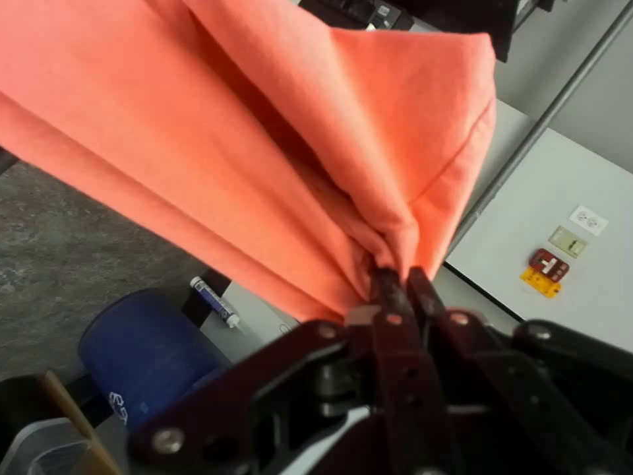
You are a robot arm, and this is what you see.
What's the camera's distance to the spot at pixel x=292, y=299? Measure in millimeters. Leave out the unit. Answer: 165
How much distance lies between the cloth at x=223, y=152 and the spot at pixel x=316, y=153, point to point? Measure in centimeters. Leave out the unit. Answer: 3.0
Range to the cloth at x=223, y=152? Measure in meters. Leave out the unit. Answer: 0.155
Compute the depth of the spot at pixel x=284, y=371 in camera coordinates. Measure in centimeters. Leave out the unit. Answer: 10.4
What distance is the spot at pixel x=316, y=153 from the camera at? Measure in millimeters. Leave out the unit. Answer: 161
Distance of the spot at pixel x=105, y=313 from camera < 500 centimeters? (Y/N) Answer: Y.
